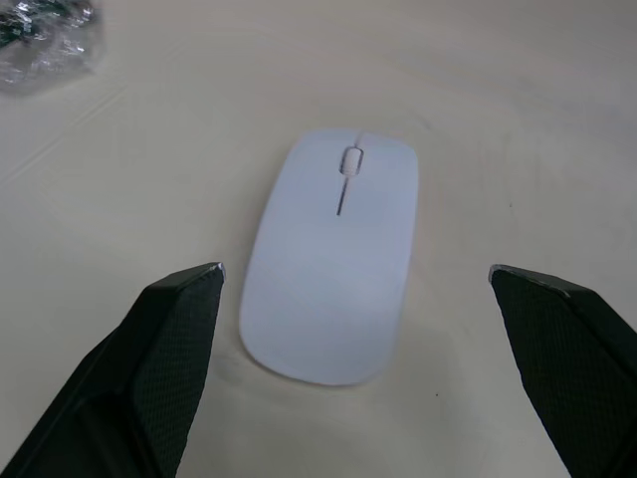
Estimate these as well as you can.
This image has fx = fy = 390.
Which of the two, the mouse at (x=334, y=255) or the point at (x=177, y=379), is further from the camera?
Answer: The mouse at (x=334, y=255).
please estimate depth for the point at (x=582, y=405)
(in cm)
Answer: 6.5 centimetres.
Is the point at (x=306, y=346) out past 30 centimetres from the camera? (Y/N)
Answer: N.
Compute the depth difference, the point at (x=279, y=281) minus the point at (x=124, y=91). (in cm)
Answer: -8.1 centimetres.
